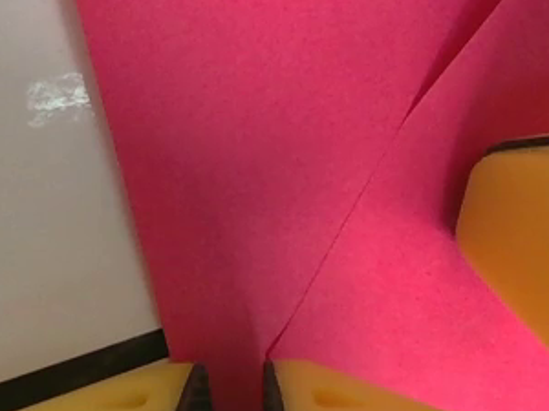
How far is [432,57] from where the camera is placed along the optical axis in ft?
0.335

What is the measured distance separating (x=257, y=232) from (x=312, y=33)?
0.088 ft

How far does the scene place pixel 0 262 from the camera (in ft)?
0.264

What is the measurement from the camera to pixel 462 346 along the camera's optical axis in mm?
114

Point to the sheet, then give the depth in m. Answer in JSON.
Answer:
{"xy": [260, 52], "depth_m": 0.090}

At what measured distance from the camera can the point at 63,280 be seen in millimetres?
84

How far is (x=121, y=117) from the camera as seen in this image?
0.273ft

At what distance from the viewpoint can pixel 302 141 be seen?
9.5 centimetres

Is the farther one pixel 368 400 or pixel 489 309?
pixel 489 309

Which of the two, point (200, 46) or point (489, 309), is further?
point (489, 309)

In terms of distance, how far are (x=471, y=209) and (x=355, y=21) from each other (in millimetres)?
32

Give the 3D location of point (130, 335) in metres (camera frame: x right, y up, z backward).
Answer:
(-0.018, -0.016, -0.090)

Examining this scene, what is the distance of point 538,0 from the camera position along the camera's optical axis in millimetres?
109

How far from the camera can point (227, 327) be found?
0.311ft

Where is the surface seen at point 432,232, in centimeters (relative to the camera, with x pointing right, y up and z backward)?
(2.3, -0.4, -10.8)

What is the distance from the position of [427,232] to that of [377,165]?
0.044ft

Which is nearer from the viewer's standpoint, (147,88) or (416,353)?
(147,88)

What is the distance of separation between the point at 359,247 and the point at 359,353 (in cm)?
1.5
